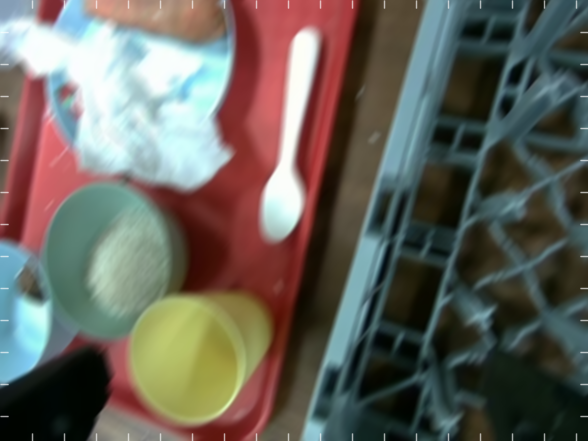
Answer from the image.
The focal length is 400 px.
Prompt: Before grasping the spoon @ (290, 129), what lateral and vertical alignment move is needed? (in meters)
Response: 0.00 metres to the left / 0.01 metres up.

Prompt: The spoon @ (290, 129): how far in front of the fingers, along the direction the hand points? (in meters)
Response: 0.22 metres.

